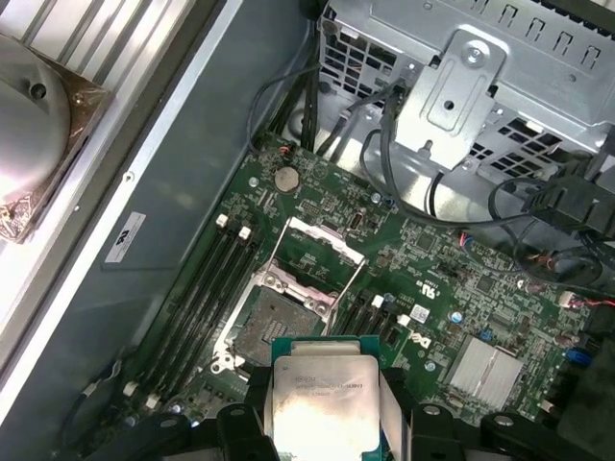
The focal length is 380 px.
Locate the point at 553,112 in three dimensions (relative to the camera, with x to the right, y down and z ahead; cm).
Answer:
(15.3, -7.6, 23.4)

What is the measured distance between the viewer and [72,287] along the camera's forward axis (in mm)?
162

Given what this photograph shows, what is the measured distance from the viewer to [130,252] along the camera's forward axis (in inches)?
8.46

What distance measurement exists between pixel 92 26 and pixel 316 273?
31.3cm

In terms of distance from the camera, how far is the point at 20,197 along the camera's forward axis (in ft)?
1.081

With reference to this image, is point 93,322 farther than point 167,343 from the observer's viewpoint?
No

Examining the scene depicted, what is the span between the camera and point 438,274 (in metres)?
0.306

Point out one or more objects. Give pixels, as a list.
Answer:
- cover (330,237)

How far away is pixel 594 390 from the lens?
0.267 meters

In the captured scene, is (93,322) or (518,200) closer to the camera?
(93,322)

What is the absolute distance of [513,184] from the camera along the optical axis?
32.6 cm

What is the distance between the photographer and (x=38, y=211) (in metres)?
0.338

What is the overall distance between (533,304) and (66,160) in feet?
1.360

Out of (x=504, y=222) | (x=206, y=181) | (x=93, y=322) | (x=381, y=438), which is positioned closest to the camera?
(x=381, y=438)

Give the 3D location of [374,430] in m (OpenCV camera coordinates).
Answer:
(0.028, 0.079, 0.153)

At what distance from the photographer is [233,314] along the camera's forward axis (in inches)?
12.00

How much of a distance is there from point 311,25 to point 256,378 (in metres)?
0.280

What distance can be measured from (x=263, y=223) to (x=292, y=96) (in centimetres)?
11.6
